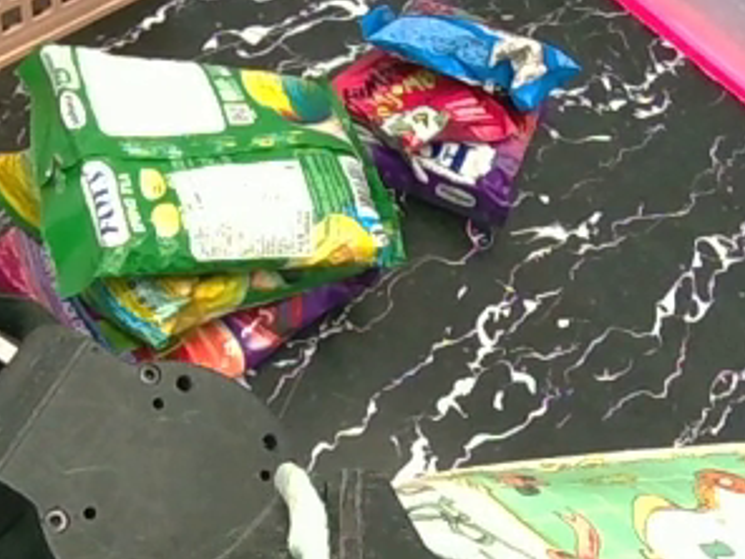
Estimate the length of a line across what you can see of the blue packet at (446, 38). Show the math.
Actual span ≈ 11.2 cm
Edge pixels: (375, 8), (557, 87)
Span in pixels = √((557 − 375)² + (87 − 8)²) = 198 px
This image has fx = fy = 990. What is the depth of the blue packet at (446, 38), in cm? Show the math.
Depth = focal length × actual span ÷ span in pixels = 990 × 11.2 ÷ 198 = 56.0 cm
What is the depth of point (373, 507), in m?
0.122
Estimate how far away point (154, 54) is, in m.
0.593
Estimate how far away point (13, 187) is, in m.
0.453
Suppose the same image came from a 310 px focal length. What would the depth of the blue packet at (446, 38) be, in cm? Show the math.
Depth = focal length × actual span ÷ span in pixels = 310 × 11.2 ÷ 198 = 17.5 cm
